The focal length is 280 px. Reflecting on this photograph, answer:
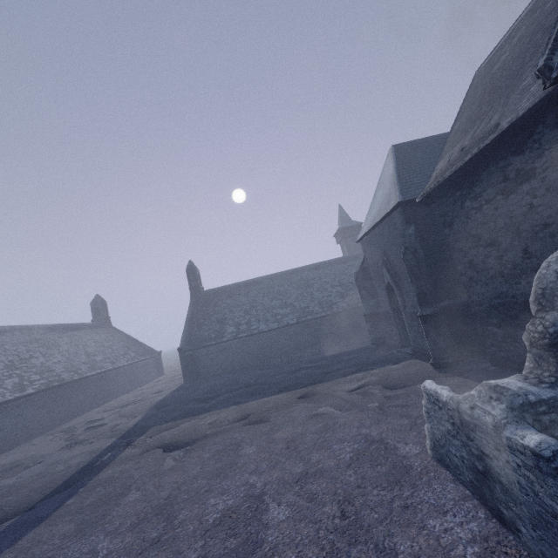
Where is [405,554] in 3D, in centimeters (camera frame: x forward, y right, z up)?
(404, 183, -398)

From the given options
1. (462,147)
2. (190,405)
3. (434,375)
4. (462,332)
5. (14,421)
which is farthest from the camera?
(14,421)

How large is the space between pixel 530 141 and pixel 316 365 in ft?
51.0

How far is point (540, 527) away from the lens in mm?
3281

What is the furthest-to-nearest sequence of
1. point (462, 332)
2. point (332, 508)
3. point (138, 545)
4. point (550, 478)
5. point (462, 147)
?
point (462, 332) → point (462, 147) → point (138, 545) → point (332, 508) → point (550, 478)

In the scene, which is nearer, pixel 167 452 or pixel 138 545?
pixel 138 545

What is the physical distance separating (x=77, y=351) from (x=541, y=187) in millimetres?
35373

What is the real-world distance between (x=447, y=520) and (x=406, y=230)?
446 inches

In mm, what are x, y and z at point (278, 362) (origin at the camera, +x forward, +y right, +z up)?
(23281, -36, -6948)

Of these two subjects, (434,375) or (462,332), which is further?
(462,332)

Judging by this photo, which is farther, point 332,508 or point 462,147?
point 462,147

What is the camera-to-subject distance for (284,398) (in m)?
13.1

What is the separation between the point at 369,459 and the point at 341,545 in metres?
2.40

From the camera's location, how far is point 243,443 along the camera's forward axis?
9289 millimetres

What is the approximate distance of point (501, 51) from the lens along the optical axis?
1011cm

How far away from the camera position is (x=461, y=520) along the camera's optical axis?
434cm

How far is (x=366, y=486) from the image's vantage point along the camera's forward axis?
5688 millimetres

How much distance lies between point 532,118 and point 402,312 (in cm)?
1024

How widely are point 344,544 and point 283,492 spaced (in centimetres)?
202

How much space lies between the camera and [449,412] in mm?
4824

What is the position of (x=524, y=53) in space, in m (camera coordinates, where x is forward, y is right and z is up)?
(8.09, 7.11, 6.53)

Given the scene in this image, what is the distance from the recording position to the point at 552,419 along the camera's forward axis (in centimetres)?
360

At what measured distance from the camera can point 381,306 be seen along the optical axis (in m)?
18.9
